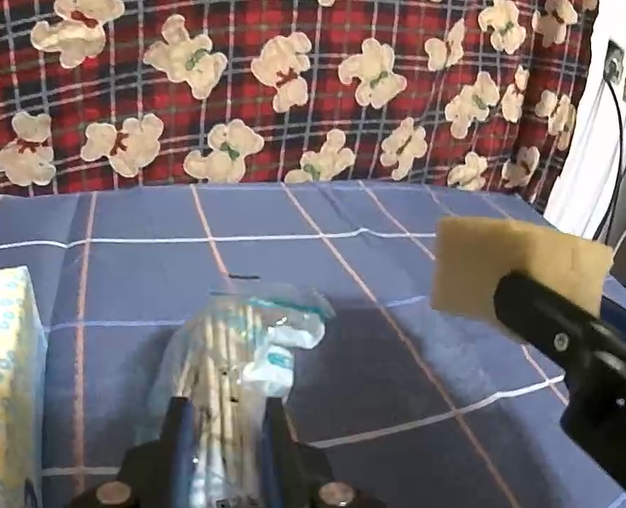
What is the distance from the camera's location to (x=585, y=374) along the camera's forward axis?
0.081 m

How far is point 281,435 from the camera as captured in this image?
0.093m

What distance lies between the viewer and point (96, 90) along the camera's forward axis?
0.316 m

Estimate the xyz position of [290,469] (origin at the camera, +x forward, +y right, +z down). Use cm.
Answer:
(7.9, -0.3, 4.3)

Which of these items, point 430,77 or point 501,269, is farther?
point 430,77

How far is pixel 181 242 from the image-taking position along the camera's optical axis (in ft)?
0.989

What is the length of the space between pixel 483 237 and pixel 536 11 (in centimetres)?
49.5

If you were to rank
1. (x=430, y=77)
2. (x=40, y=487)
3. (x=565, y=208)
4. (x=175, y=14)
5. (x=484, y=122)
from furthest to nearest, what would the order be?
(x=565, y=208), (x=484, y=122), (x=430, y=77), (x=175, y=14), (x=40, y=487)

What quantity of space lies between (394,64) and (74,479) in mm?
441

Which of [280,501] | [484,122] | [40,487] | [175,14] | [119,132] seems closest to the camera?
[280,501]

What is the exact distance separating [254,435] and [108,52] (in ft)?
1.075

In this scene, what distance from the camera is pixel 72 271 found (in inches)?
9.65

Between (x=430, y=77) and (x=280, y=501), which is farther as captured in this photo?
(x=430, y=77)

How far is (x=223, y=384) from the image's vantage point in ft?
0.384

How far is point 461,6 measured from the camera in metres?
0.399

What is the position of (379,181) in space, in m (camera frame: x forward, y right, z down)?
(0.476, 0.075, -0.080)

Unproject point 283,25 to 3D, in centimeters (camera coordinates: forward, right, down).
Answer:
(36.0, -1.7, -21.0)

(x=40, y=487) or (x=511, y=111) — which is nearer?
(x=40, y=487)

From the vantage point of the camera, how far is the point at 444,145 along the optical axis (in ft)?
1.628

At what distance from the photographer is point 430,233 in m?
0.399

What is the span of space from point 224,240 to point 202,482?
0.238m

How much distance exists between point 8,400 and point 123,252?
0.182 meters

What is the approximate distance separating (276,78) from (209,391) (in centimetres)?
33.9
